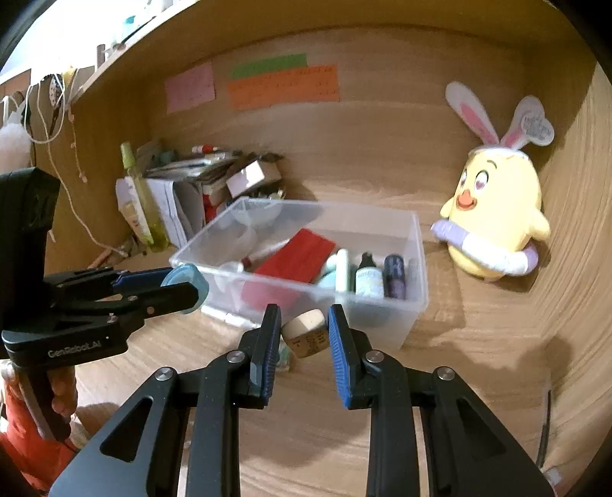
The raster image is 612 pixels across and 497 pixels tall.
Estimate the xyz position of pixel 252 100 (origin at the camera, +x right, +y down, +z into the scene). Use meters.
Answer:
(-0.089, -0.278, 0.356)

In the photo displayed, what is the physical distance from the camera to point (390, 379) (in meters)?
0.062

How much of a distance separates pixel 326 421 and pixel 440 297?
0.197 m

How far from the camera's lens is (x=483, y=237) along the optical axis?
0.209 meters

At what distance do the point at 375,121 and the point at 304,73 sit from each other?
142mm

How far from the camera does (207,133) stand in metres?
0.421

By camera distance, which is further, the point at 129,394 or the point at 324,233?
the point at 324,233

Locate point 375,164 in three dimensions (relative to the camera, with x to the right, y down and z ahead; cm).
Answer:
(12.3, -14.9, 36.2)

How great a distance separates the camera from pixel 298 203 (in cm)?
32.3

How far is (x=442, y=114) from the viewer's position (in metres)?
0.269

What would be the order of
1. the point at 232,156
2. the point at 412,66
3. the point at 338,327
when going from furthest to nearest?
the point at 232,156 > the point at 412,66 > the point at 338,327

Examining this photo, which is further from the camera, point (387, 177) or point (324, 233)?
point (387, 177)

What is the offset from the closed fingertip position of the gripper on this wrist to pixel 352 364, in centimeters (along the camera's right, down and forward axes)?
(1.6, 0.1, -5.7)

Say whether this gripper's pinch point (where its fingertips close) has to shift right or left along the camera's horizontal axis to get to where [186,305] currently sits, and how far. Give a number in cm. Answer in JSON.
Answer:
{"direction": "left", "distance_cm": 8.0}

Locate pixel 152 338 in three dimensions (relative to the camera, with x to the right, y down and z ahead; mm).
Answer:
(-187, 106, 239)

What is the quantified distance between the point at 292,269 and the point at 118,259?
0.393 metres

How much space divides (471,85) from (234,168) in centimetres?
41.0

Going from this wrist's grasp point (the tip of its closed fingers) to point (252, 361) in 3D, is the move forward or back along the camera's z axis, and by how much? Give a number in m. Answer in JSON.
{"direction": "back", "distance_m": 0.056}

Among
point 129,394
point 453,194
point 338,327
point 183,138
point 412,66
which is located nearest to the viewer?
point 338,327

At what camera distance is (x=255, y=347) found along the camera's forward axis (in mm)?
83

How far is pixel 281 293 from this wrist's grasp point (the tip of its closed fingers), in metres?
0.075

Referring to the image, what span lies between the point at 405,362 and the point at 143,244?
0.502 meters

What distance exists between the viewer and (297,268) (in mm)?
279

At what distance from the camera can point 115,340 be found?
85 millimetres

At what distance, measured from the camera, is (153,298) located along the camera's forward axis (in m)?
0.124

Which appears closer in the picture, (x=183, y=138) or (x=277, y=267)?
(x=277, y=267)

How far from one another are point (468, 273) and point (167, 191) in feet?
1.558
